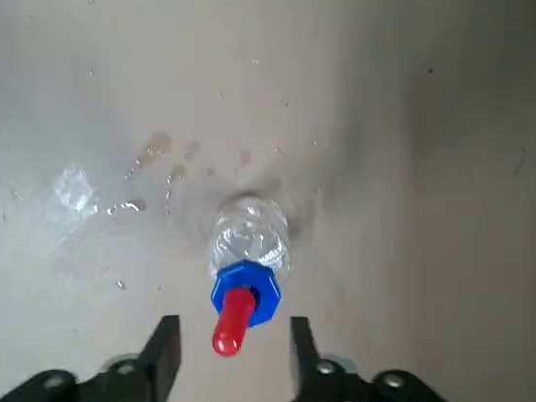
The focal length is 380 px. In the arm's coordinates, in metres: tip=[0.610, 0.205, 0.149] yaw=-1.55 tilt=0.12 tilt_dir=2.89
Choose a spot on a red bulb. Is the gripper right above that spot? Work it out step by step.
Red bulb: pixel (229, 323)
Going straight down, the gripper lands at: (239, 319)
Gap right in the image ≈ -0.004 m
Gap up in the image ≈ -0.001 m
Image right, in the arm's axes = (cos(yaw), sin(yaw)) = (cos(-1.55), sin(-1.55)) = (0.021, -1.000)
Image up, in the arm's axes = (-sin(yaw), cos(yaw)) = (1.000, 0.021)
Move = gap right * image right + gap up * image up = -0.004 * (0.021, -1.000) + (-0.001) * (1.000, 0.021) = (-0.001, 0.004) m
Target = tip + move = (0.610, 0.205) + (-0.001, 0.004) = (0.609, 0.209) m
Distance to move = sqrt((-0.001)^2 + 0.004^2) = 0.004 m
Lined up (within 0.02 m)? 0.004 < 0.02, so yes
